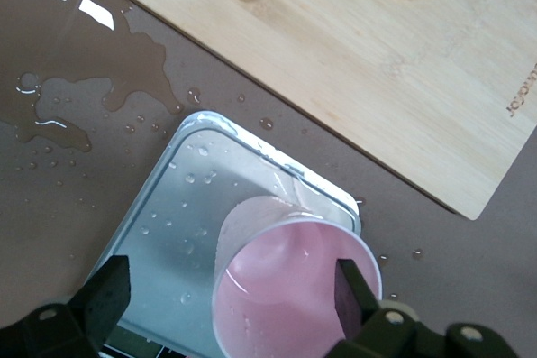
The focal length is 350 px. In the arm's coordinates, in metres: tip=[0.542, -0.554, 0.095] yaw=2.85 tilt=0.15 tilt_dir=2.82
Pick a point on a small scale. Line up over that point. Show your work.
Small scale: pixel (175, 196)
Going straight down, the gripper lands at: (226, 244)
Offset right in the image ≈ -0.030 m
Offset up in the image ≈ 0.027 m
Image right, in the arm's axes = (cos(yaw), sin(yaw)) = (cos(2.85), sin(2.85)) = (-0.958, 0.287)
Image up, in the arm's axes = (-sin(yaw), cos(yaw)) = (-0.287, -0.958)
Move = offset right × image right + offset up × image up = -0.030 × (-0.958, 0.287) + 0.027 × (-0.287, -0.958) = (0.021, -0.034) m
Target = tip + move = (0.542, -0.554) + (0.021, -0.034) = (0.563, -0.588) m
Length of the move = √(0.021² + (-0.034)²) = 0.040 m
Lined up before moving (within 0.02 m)? 0.040 ≥ 0.02, so no
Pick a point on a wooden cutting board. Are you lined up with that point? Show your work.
Wooden cutting board: pixel (397, 79)
Going straight down, the gripper lands at: (226, 244)
Offset right in the image ≈ 0.132 m
Offset up in the image ≈ 0.099 m
Image right, in the arm's axes = (cos(yaw), sin(yaw)) = (cos(2.85), sin(2.85)) = (-0.958, 0.287)
Image up, in the arm's axes = (-sin(yaw), cos(yaw)) = (-0.287, -0.958)
Move = offset right × image right + offset up × image up = 0.132 × (-0.958, 0.287) + 0.099 × (-0.287, -0.958) = (-0.155, -0.057) m
Target = tip + move = (0.542, -0.554) + (-0.155, -0.057) = (0.387, -0.611) m
Length of the move = √((-0.155)² + (-0.057)²) = 0.165 m
Lined up (within 0.02 m)? 0.165 ≥ 0.02, so no
